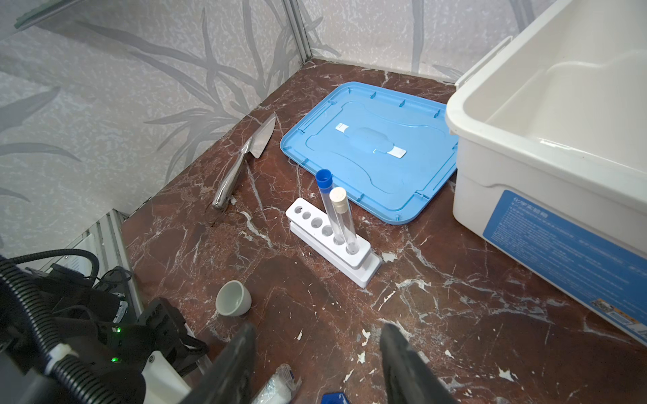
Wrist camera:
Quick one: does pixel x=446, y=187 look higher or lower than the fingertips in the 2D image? Pixel x=446, y=187 is higher in the 2D image.
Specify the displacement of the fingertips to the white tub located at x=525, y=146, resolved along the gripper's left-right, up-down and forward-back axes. It's 0.152 m right, 0.048 m up and 0.098 m forward.
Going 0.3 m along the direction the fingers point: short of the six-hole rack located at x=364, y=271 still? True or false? False.
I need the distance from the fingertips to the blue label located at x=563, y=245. 0.240 m.
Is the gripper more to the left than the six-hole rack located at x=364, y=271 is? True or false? True.
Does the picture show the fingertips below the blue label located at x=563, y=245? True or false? True.
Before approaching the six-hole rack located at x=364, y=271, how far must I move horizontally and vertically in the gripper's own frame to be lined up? Aligning the claw with the six-hole rack located at x=364, y=271 in the tool frame takes 0.069 m right and 0.129 m down.
